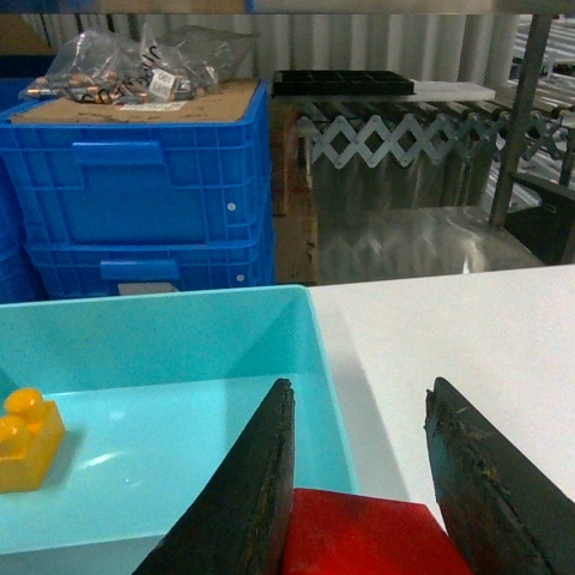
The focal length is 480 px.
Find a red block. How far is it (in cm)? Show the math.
Position in the image: (361, 537)
Endpoints: (288, 531), (445, 531)
Span in the image = 445 − 288 = 157 px
Physical span ≈ 2.6 cm
Distance = focal length × physical span / span in the image = 480 × 2.6 / 157 = 7.9 cm
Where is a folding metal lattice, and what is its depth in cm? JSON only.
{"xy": [403, 133], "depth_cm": 153.3}
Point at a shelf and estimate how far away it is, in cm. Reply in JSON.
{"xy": [519, 120], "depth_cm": 130.7}
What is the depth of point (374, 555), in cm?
7.4
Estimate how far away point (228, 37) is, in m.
0.87
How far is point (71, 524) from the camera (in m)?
0.35
